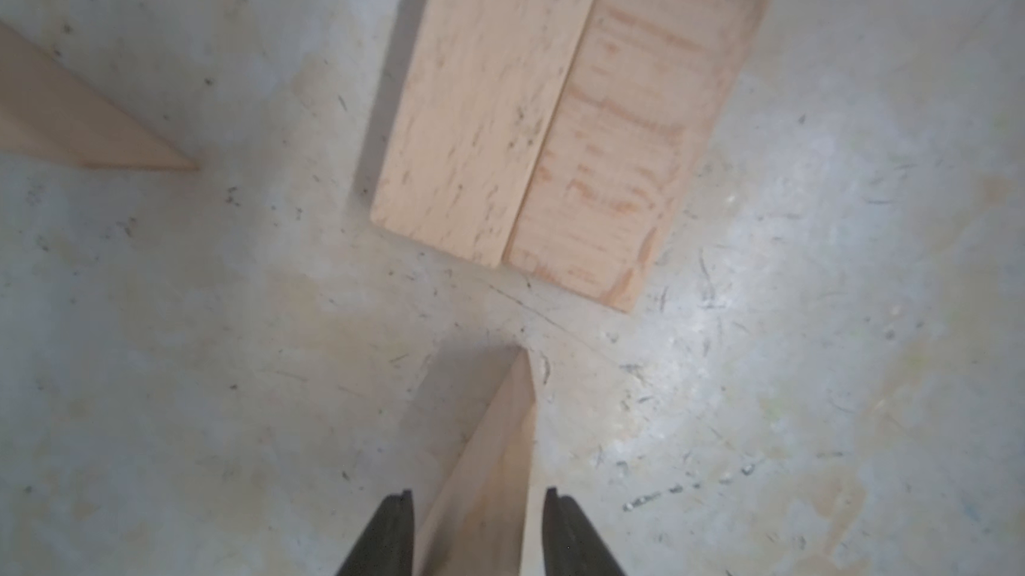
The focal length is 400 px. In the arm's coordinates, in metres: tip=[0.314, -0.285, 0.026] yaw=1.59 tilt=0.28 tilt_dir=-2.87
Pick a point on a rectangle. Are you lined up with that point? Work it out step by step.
Rectangle: pixel (674, 21)
Where the gripper would land: (462, 471)
Offset right in the picture ~ 0.039 m
Offset up in the picture ~ 0.094 m
Picture right, in the arm's axes = (cos(yaw), sin(yaw)) = (cos(1.59), sin(1.59)) = (-0.019, 1.000)
Picture up, in the arm's axes = (-sin(yaw), cos(yaw)) = (-1.000, -0.019)
Move = offset right * picture right + offset up * picture up = 0.039 * (-0.019, 1.000) + 0.094 * (-1.000, -0.019) = (-0.095, 0.037) m
New position = tip + move = (0.314, -0.285) + (-0.095, 0.037) = (0.219, -0.248) m
Length of the move = sqrt((-0.095)**2 + 0.037**2) = 0.102 m
Lined up (within 0.02 m)? 0.102 >= 0.02, so no
